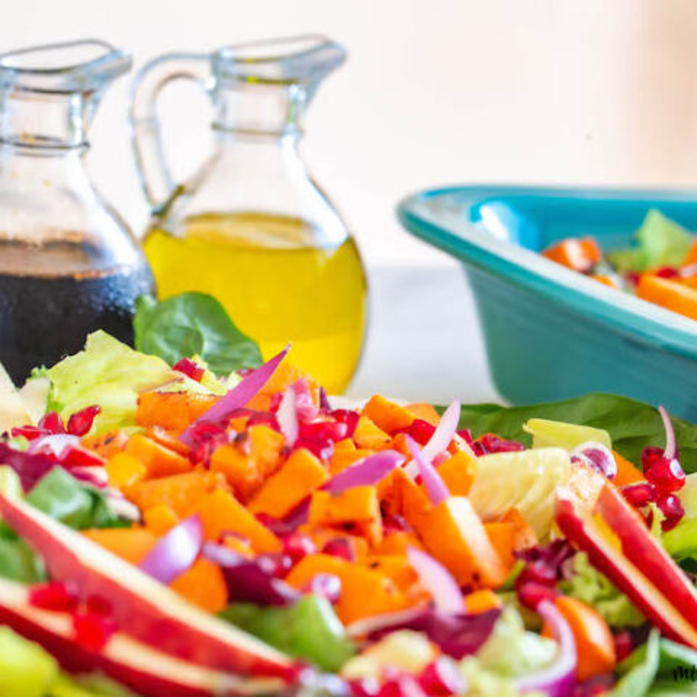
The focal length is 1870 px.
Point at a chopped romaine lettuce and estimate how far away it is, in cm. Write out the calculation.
Position in the image: (111, 381)
Edges: (53, 384), (208, 389)
Size in pixels = √((208 − 53)² + (389 − 384)²) = 155 px
Physical size ≈ 5.3 cm
Distance from the camera = focal length × physical size / size in pixels = 1870 × 5.3 / 155 = 63.9 cm
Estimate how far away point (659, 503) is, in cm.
58.1
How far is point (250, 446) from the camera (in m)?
0.52
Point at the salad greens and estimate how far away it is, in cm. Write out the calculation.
Position in the image: (298, 629)
Edges: (227, 607), (355, 648)
Size in pixels = √((355 − 227)² + (648 − 607)²) = 134 px
Physical size ≈ 3.3 cm
Distance from the camera = focal length × physical size / size in pixels = 1870 × 3.3 / 134 = 46.1 cm
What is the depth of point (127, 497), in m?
0.51
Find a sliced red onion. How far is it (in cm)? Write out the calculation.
Position in the image: (350, 481)
Edges: (283, 520), (401, 453)
Size in pixels = √((401 − 283)² + (520 − 453)²) = 136 px
Physical size ≈ 3.7 cm
Distance from the camera = focal length × physical size / size in pixels = 1870 × 3.7 / 136 = 50.9 cm
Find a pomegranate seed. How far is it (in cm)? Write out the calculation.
Position in the image: (53, 597)
Edges: (29, 591), (76, 601)
Size in pixels = √((76 − 29)² + (601 − 591)²) = 48 px
Physical size ≈ 1.2 cm
Distance from the camera = focal length × physical size / size in pixels = 1870 × 1.2 / 48 = 46.8 cm
